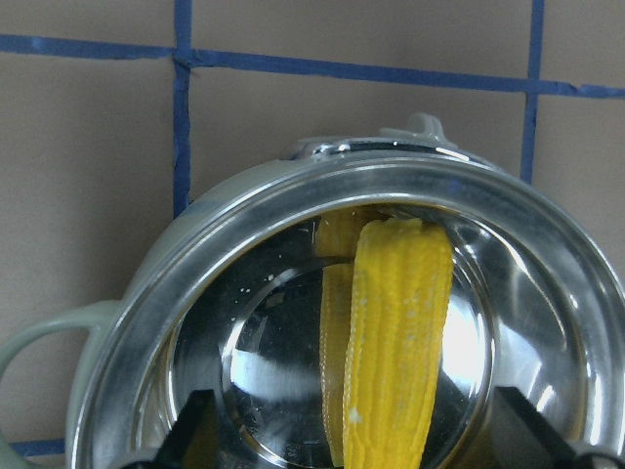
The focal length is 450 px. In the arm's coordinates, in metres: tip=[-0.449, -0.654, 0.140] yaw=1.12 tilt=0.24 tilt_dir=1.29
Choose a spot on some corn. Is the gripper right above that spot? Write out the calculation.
Corn: pixel (402, 266)
Where the gripper would land: (295, 324)
Error right in the image ≈ 0.039 m
Error up in the image ≈ 0.040 m
Image right, in the arm's axes = (cos(yaw), sin(yaw)) = (cos(1.12), sin(1.12)) = (0.436, 0.900)
Image up, in the arm's axes = (-sin(yaw), cos(yaw)) = (-0.900, 0.436)
Move = error right × image right + error up × image up = 0.039 × (0.436, 0.900) + 0.040 × (-0.900, 0.436) = (-0.019, 0.053) m
Target = tip + move = (-0.449, -0.654) + (-0.019, 0.053) = (-0.468, -0.601) m
Distance to move = √((-0.019)² + 0.053²) = 0.056 m
Lined up (within 0.02 m)? 0.056 ≥ 0.02, so no
